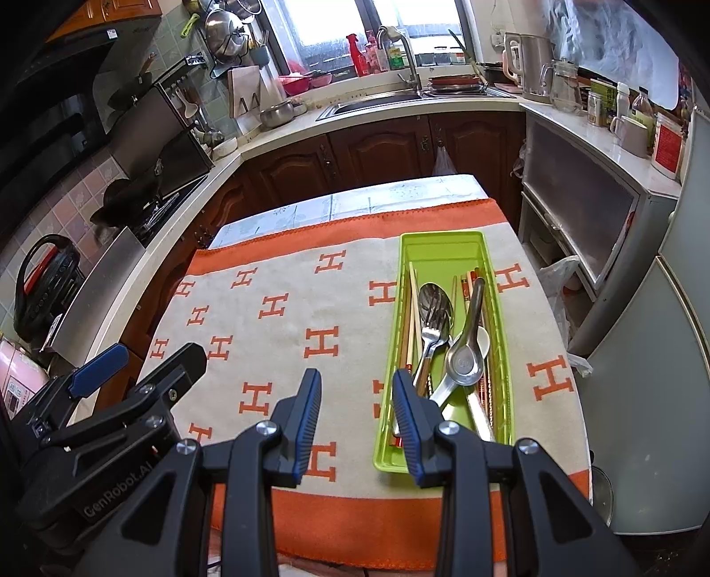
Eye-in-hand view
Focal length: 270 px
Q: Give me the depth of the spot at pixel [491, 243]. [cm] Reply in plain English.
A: The image puts the spot at pixel [491, 243] at a depth of 36.8cm.
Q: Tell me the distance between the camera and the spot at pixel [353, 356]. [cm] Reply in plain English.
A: Relative to the camera, the spot at pixel [353, 356] sits at a depth of 31.5cm.
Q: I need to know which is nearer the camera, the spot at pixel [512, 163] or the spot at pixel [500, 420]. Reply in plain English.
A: Between the spot at pixel [512, 163] and the spot at pixel [500, 420], the one closer to the camera is the spot at pixel [500, 420].
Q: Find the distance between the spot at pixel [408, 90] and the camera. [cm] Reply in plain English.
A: As far as I can tell, the spot at pixel [408, 90] is 98.3cm from the camera.
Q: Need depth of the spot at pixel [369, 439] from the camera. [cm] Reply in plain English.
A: In camera coordinates, the spot at pixel [369, 439] has a depth of 24.9cm.
